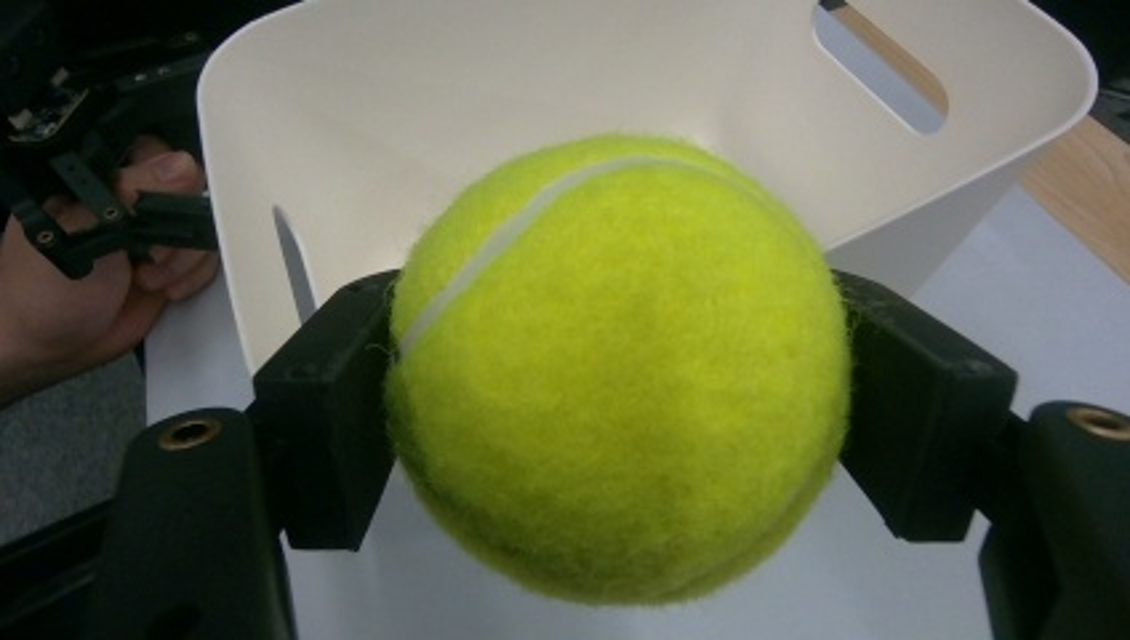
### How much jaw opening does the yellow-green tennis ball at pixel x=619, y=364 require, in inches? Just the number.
2.5

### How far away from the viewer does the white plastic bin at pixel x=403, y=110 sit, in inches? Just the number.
10.7

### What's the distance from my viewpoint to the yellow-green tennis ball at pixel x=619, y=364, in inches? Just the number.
2.8

